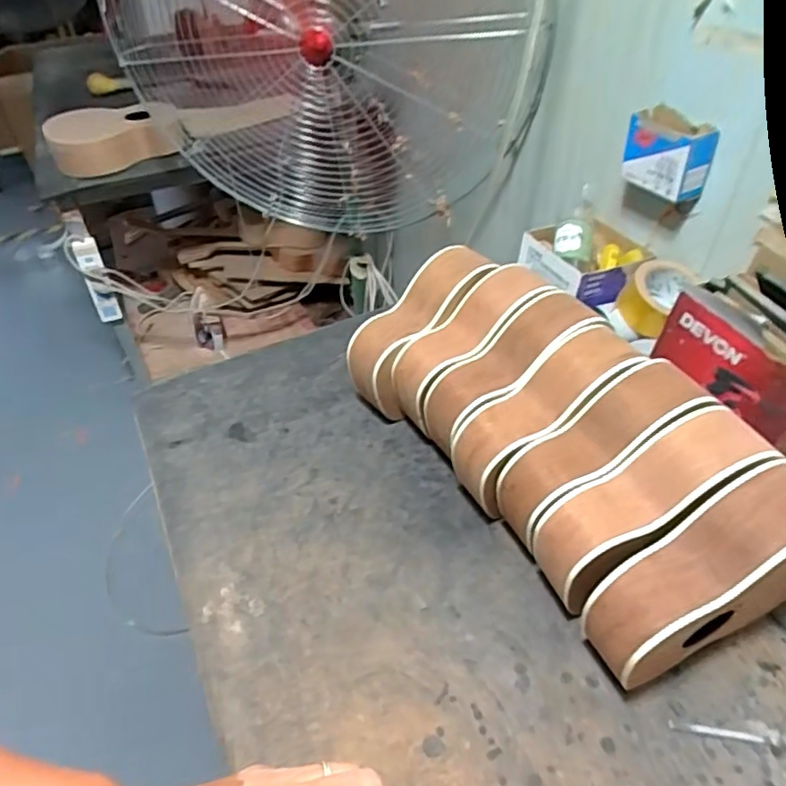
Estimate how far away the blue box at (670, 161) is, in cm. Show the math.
Opposite edges: (625, 140), (710, 168)
Physical size ≈ 12.3 cm
Size in pixels = √((710 - 625)² + (168 - 140)²) = 89 px
Focal length ≈ 590 px
Distance = focal length × physical size / size in pixels = 590 × 12.3 / 89 = 81.5 cm
